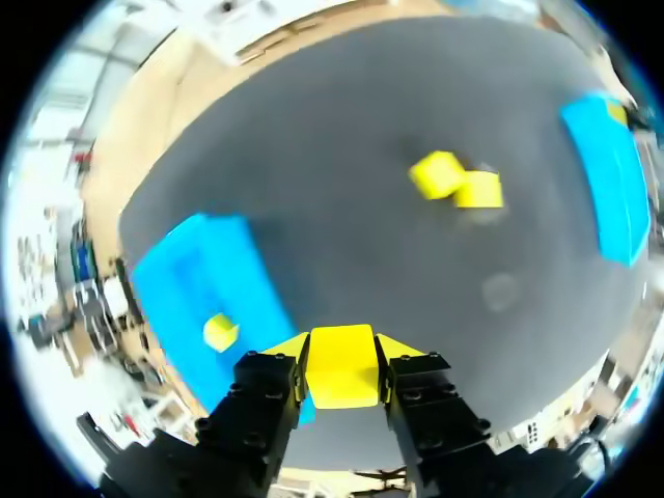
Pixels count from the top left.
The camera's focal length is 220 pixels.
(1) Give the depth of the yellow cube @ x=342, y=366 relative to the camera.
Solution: Around 3.5 inches.
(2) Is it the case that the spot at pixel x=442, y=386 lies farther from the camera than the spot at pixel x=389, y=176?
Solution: Nope.
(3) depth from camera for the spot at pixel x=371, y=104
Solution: Around 7.0 inches.
